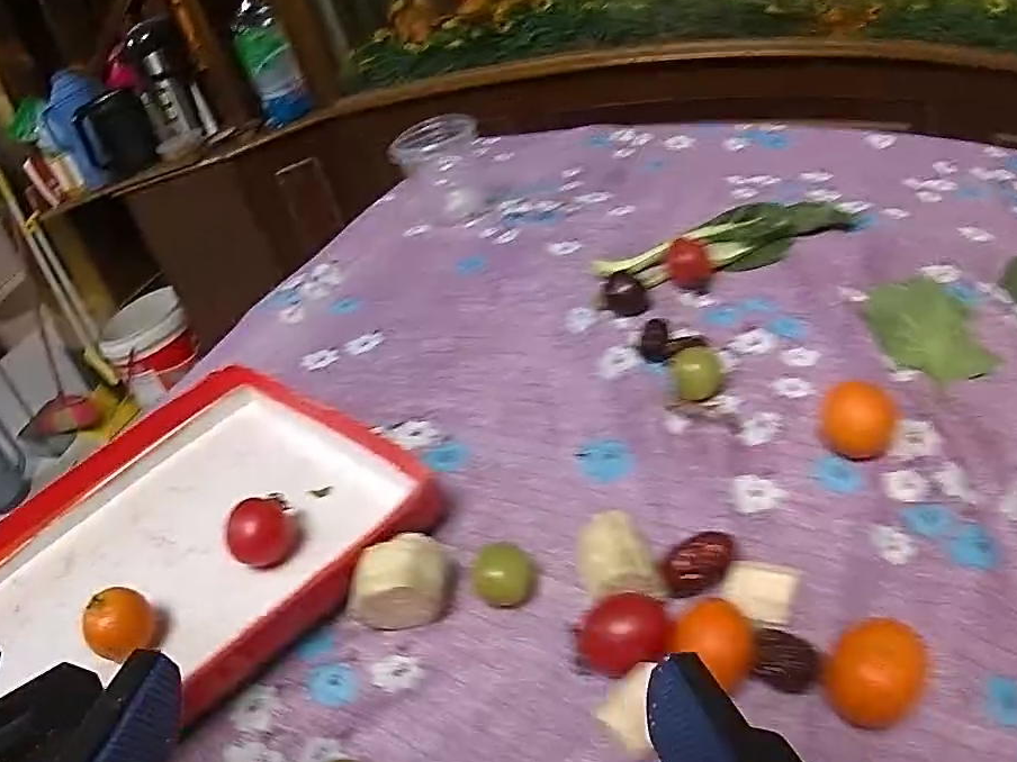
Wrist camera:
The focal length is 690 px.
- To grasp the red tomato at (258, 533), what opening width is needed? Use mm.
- 34 millimeters
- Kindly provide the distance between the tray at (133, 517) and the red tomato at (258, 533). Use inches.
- 4.7 inches
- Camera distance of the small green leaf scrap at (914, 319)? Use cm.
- 29.8 centimeters
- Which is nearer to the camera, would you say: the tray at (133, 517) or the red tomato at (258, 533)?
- the red tomato
